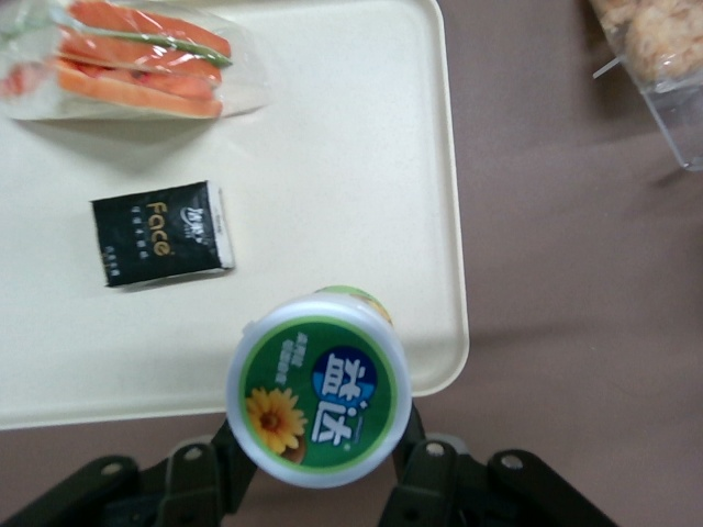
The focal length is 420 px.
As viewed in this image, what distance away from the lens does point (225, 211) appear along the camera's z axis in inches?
10.93

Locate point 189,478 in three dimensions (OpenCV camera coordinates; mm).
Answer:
(-38, 49, 96)

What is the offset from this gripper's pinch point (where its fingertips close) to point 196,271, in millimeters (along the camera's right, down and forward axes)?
(-86, -49, 98)

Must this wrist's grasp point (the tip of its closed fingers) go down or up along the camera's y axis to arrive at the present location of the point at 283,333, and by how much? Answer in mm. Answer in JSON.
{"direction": "up", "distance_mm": 34}

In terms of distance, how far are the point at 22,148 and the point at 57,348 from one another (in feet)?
0.443

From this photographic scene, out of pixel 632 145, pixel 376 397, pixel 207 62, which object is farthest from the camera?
pixel 632 145

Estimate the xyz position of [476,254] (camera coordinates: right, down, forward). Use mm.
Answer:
(79, -7, 279)

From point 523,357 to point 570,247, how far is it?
7.9 centimetres

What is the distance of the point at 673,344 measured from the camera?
279 millimetres

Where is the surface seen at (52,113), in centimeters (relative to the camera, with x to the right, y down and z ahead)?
(-14.2, -7.0, 19.5)

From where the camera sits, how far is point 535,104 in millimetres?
274

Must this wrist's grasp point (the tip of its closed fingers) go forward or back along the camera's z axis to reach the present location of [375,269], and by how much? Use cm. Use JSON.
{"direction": "forward", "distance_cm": 12.3}

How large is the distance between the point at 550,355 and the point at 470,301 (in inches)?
2.55

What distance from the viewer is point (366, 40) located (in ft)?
0.895

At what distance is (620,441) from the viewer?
0.925 feet

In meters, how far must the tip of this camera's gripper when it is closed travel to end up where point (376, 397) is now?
0.042

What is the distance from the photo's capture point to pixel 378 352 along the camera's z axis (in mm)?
120

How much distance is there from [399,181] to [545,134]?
101 mm

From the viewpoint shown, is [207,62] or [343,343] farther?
[207,62]

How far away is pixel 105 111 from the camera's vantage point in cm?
20.4

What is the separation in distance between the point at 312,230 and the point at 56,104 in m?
0.147

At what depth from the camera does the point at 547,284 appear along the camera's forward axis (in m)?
0.279

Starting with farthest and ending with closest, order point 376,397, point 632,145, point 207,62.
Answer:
point 632,145 > point 207,62 > point 376,397

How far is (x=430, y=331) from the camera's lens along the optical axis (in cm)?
27.8

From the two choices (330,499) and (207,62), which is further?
(330,499)

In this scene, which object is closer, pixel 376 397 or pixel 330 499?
pixel 376 397

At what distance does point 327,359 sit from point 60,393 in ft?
0.844
